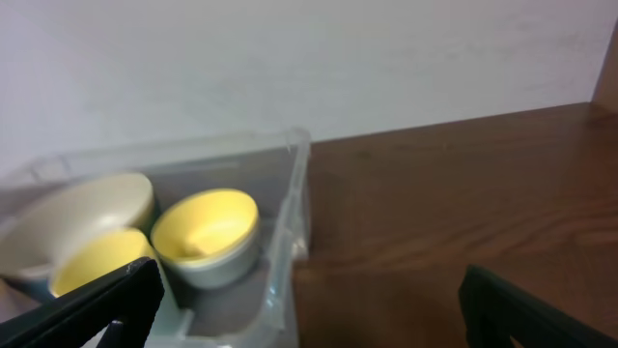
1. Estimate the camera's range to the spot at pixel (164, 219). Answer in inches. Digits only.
14.1
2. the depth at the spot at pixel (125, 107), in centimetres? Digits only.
60.0
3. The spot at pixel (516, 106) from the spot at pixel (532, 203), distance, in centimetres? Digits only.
28.3
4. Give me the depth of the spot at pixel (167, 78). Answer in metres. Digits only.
0.570
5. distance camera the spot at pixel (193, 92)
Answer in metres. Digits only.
0.582
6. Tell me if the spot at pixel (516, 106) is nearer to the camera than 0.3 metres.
No.
